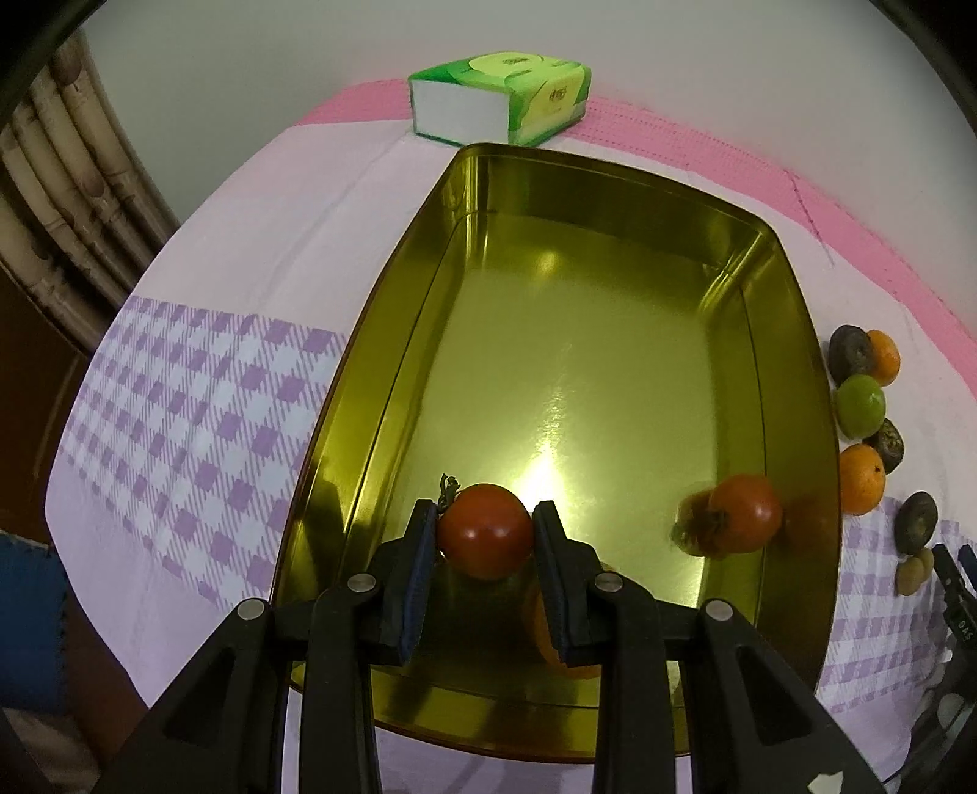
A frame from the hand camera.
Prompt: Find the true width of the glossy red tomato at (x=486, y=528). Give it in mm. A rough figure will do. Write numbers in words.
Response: Twenty-nine millimetres

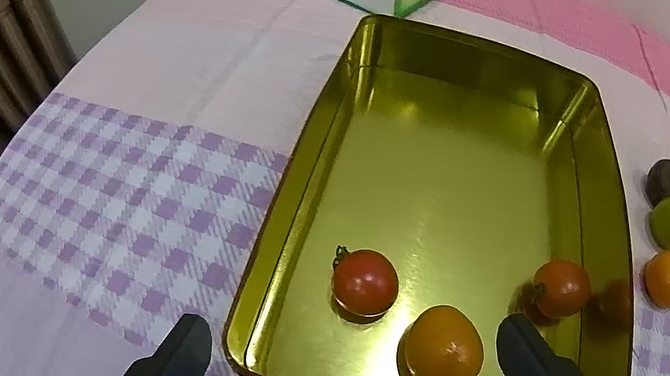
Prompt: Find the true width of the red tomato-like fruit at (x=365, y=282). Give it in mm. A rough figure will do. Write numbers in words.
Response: Thirty millimetres

